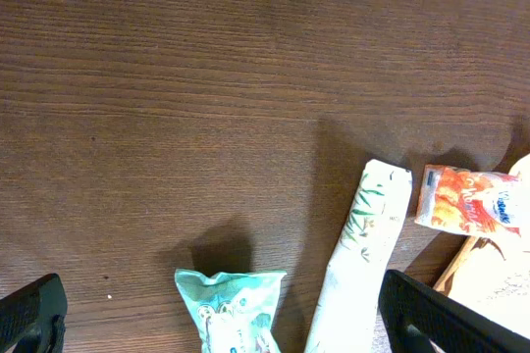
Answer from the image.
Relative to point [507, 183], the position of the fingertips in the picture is lower.
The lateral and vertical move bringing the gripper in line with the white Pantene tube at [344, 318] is 96 millimeters right and 139 millimeters down.
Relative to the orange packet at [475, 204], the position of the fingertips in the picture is lower.
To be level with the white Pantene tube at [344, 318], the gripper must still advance 106 millimeters.
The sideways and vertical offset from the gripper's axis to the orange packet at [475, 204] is 203 millimeters right and 60 millimeters down.
